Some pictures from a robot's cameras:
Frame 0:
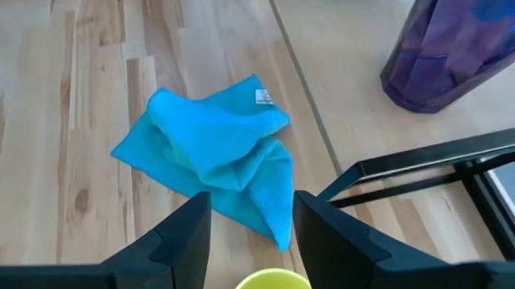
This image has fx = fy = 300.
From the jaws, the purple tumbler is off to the right as seen in the photo.
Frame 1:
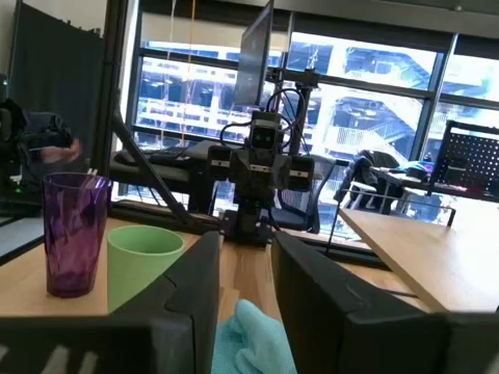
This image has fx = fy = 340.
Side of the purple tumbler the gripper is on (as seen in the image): right
